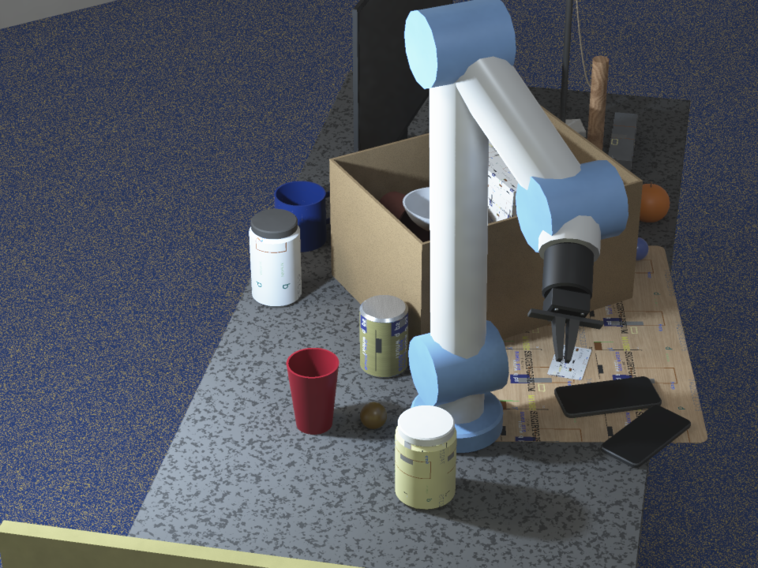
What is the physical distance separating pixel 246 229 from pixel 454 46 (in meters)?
2.106

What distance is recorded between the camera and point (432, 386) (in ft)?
8.409

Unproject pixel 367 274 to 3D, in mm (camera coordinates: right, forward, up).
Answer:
(-18, 2886, 15)

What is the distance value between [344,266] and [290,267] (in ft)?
0.343

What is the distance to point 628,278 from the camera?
293.1 centimetres

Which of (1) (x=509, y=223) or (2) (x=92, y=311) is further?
(2) (x=92, y=311)

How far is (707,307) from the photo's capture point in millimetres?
4066

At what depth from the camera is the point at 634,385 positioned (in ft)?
8.986

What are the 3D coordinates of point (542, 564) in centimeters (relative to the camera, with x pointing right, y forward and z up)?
(21.9, 241.3, -37.5)

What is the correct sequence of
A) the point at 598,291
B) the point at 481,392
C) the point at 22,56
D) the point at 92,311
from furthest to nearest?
1. the point at 22,56
2. the point at 92,311
3. the point at 598,291
4. the point at 481,392

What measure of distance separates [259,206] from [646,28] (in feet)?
4.903

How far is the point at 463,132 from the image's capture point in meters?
2.374

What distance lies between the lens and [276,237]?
9.392 feet

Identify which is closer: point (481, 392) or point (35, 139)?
point (481, 392)

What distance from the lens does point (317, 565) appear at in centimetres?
195.6

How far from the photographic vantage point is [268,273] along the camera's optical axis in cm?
289.6

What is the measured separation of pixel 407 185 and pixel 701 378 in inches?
43.80
